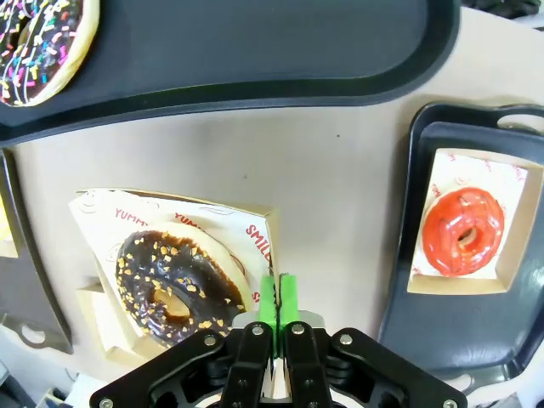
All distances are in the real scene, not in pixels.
How far is it from pixel (377, 177) over to pixel (95, 122)? -> It's about 29.2 cm.
how far away is pixel (377, 177) from the camera in this shot -> I'd say 28.3 cm.
Where along the depth axis is pixel (101, 43), counting from the camera? -> It's 25.8 cm away.
How far is pixel (136, 154) from me, looking through this camera? -> 30.2 cm, roughly.
Which is further into the scene, pixel (95, 122) or pixel (177, 210)? -> Pixel (95, 122).
Can you measure pixel (177, 210) to pixel (136, 302)? -> It comes to 6.3 cm.
